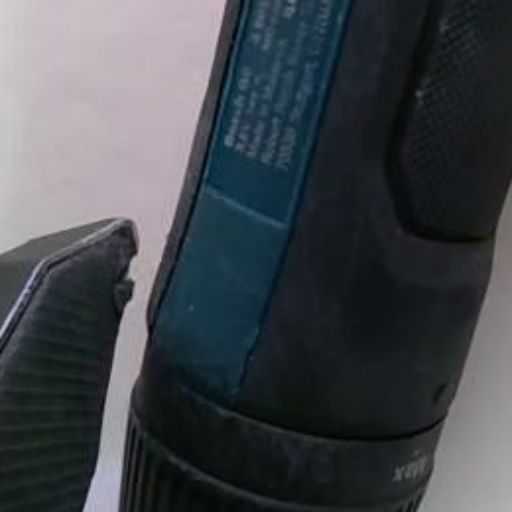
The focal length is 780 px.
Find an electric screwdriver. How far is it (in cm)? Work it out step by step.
Pixel: (392, 119)
Endpoints: (201, 118), (501, 207)
Apparent span = sqrt((501 - 201)^2 + (207 - 118)^2) = 313 px
True span ≈ 3.4 cm
Distance = focal length * true span / apparent span = 780 * 3.4 / 313 = 8.5 cm
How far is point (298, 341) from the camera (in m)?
0.084
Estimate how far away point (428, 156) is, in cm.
8.0
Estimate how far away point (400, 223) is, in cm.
8.1
